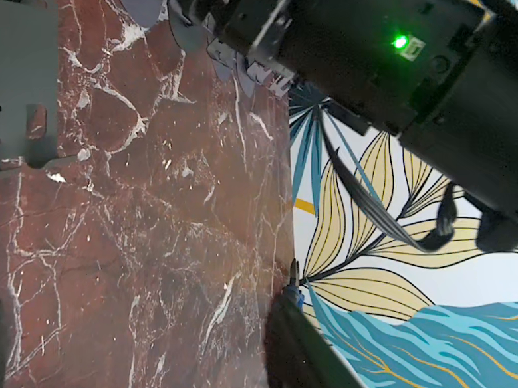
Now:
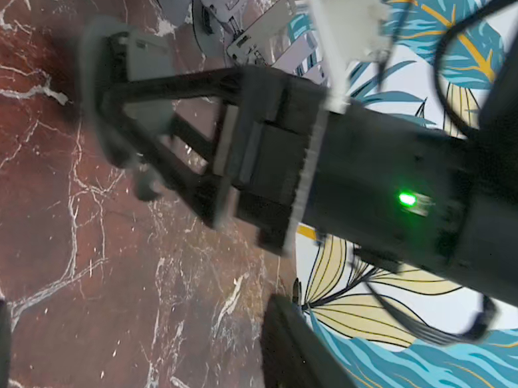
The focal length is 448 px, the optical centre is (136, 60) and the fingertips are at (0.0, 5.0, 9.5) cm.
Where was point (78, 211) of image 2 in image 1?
[21, 286]
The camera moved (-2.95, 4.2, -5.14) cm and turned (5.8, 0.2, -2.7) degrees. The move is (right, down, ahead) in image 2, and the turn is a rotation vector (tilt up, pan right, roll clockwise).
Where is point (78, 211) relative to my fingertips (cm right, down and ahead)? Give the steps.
In image 1: (21, 286)
Lens distortion: small
Without the rotation = (21, 286) rotated by (-5.8, -0.2, 2.7) degrees = (0, 340)
Disparity in y = 340 - 211 = 129 px
Pixels from centre = 340 - 60 = 280 px
Depth = (focal length · move down - pixels from centre · move ahead) / disparity = (448 · 4.2 - 280 · (-5.14)) / 129 = (1881.6 - (-1439.2)) / 129 = 3320.8 / 129 = 25.7 cm
Right of the camera ≈ -3.3 cm
Down from the camera ≈ 8.1 cm
From the fingertips = (right, down, depth) - fingertips = (-3.3, 8.1, 25.7) - (0.0, 5.0, 9.5) = (-3.3, 3.1, 16.2) cm
Between the fingers? no
